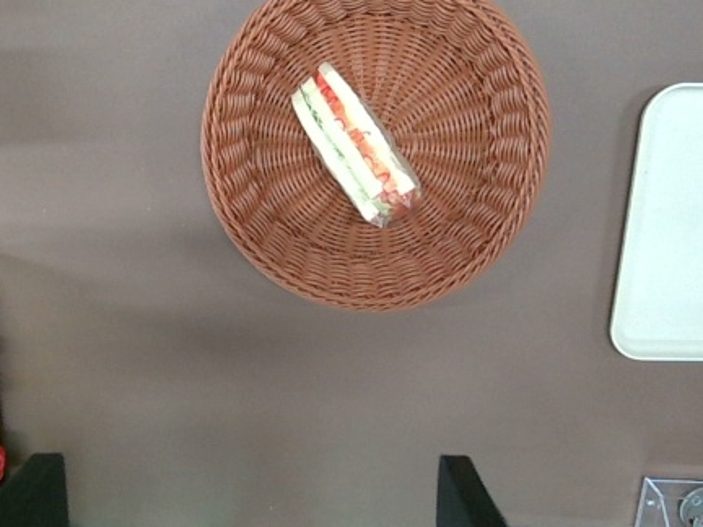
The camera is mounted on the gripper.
Query: delta depth point (515,389) vs the sandwich at (352,145)?
Result: ~17.0 centimetres
Query: What depth does the camera see the basket at (267,213) at?
Result: ~58.8 centimetres
Query: Camera distance of point (466,249)?
Result: ~58.3 centimetres
Query: how far away is point (567,420) from the camera in this shot
Result: ~67.8 centimetres
